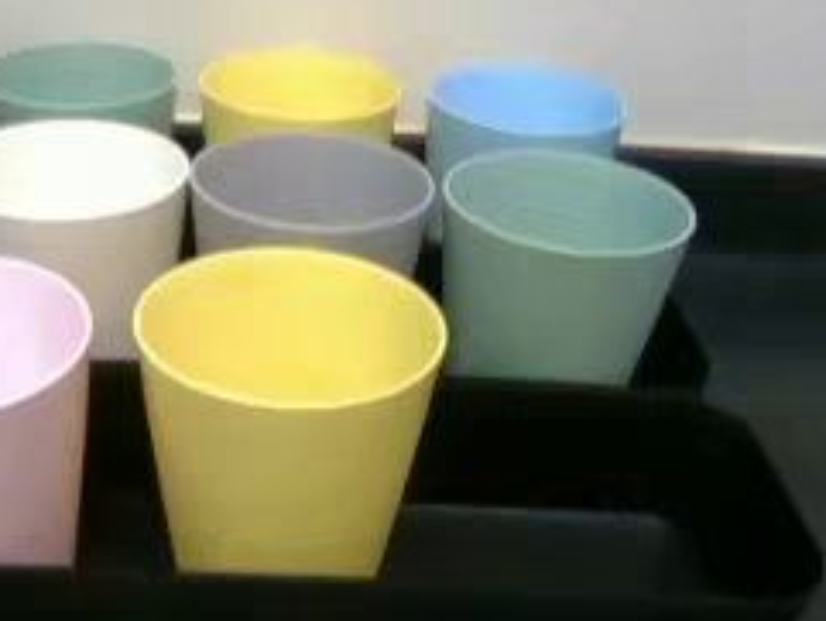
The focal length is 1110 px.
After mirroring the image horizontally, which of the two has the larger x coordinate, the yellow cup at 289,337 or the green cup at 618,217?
The yellow cup
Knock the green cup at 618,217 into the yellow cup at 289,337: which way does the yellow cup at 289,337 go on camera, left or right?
Left
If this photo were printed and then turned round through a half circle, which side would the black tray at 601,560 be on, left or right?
Left
